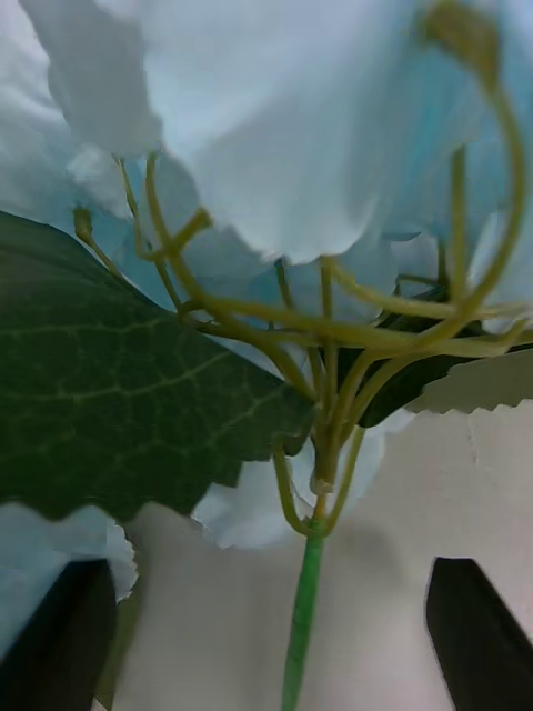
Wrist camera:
the thin stiff green stem at 302,608 z distance from camera - 4.7 inches.
the surface at 355,523 depth from viewpoint - 4.7 inches.
the thin stiff green stem at 302,608–the surface at 475,516 distance - 2.1 inches.
